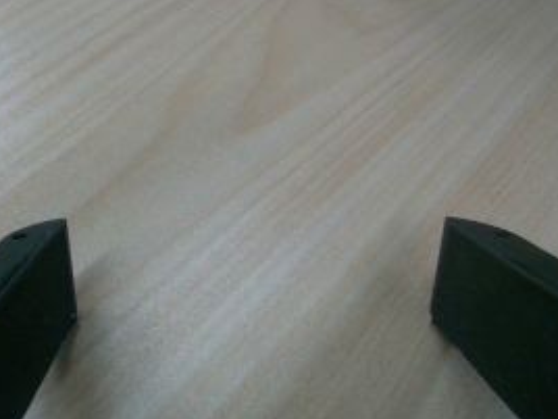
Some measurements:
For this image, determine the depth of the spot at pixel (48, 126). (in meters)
about 0.123m

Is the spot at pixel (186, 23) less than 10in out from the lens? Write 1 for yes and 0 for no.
1

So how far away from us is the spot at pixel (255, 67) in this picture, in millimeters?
about 143mm

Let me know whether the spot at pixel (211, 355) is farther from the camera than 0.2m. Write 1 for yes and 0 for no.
0

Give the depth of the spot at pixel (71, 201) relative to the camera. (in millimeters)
about 113mm

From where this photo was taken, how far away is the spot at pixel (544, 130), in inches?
about 5.7in

